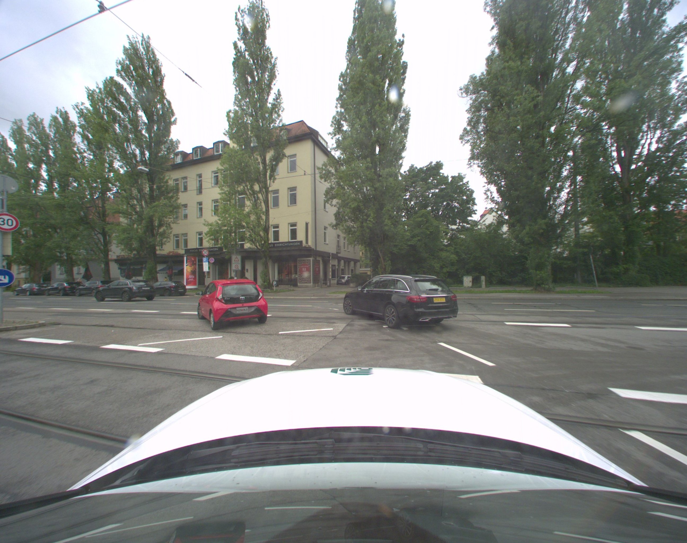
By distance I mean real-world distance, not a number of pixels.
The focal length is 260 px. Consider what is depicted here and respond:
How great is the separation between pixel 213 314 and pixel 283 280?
2928 cm

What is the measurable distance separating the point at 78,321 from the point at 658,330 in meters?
18.1

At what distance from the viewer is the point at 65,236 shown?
1258 inches

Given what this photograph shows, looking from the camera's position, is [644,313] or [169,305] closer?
[644,313]

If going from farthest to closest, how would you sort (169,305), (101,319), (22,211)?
1. (22,211)
2. (169,305)
3. (101,319)

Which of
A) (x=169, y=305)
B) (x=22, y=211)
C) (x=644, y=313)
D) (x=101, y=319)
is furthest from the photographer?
(x=22, y=211)

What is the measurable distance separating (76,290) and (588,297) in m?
45.3

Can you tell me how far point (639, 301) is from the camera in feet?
42.4

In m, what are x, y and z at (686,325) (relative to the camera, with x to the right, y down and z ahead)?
(8.91, 1.44, 6.77)

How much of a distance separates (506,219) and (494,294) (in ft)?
35.3

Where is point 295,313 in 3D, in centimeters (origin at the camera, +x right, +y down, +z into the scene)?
(-211, 172, 1029)

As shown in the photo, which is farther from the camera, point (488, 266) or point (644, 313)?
point (488, 266)

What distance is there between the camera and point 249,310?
7.62 meters

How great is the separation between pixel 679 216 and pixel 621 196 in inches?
220

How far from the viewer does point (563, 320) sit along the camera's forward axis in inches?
301

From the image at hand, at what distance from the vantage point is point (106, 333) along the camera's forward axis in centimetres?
740

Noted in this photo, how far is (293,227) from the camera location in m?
38.8

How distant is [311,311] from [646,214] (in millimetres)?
27011

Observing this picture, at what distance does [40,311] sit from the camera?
12.7 metres

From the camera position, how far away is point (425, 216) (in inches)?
1081

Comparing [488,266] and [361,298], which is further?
[488,266]

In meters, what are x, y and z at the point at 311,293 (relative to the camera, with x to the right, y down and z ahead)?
(-3.15, 1.99, 21.93)

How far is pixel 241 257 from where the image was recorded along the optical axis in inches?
1074
